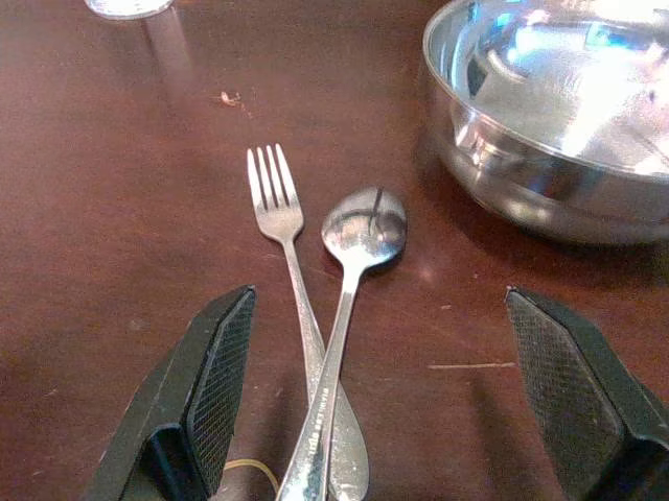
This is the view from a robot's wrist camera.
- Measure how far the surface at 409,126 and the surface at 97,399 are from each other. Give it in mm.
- My estimate is 202 mm.
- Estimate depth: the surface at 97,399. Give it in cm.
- The surface at 97,399 sits about 15.0 cm away.
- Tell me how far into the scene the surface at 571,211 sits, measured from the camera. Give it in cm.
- The depth is 15.2 cm.
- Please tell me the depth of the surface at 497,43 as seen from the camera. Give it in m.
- It's about 0.221 m away.
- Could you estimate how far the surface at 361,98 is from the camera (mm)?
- That's 266 mm.
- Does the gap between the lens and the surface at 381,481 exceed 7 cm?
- Yes
